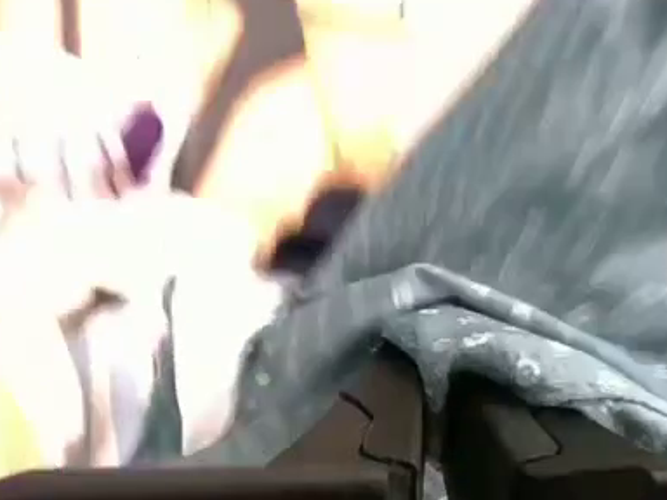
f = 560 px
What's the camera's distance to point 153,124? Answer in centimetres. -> 36.0 cm
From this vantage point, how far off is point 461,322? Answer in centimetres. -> 9.0 cm
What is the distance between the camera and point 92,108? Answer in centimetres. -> 36.0 cm
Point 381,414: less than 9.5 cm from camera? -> Yes
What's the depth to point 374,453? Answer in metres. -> 0.059 m
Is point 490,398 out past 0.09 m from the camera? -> No
